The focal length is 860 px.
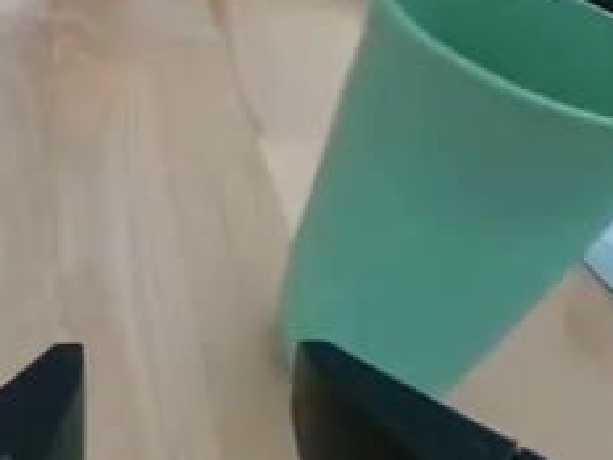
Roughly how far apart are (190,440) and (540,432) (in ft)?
0.414

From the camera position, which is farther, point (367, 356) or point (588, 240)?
point (367, 356)

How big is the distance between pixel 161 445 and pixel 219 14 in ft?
1.018

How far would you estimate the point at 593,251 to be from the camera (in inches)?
15.99

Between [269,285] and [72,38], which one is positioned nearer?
[269,285]

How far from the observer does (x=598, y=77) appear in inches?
9.99

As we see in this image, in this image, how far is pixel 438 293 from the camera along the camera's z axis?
0.246m

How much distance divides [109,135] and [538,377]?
0.622 ft

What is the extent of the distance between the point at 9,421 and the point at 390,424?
0.036m

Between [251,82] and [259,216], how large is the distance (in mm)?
113

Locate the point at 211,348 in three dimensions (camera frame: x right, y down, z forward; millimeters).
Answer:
(-31, 39, 282)

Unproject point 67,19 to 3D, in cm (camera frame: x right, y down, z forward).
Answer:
(-12.2, -10.9, 42.7)

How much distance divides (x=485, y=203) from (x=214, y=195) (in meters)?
0.149

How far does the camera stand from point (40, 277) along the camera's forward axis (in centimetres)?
27.8

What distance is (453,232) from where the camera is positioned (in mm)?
233

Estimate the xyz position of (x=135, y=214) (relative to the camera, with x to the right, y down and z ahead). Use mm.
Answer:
(-65, -6, 322)

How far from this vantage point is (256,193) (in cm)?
36.2

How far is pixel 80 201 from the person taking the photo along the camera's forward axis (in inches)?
12.48

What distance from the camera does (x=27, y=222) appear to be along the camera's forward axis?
297mm

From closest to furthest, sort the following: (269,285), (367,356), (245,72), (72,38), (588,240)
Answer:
1. (588,240)
2. (367,356)
3. (269,285)
4. (72,38)
5. (245,72)

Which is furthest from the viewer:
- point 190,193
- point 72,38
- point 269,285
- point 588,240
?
point 72,38

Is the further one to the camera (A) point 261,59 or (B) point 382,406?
(A) point 261,59

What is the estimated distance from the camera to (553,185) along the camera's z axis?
21.8 centimetres
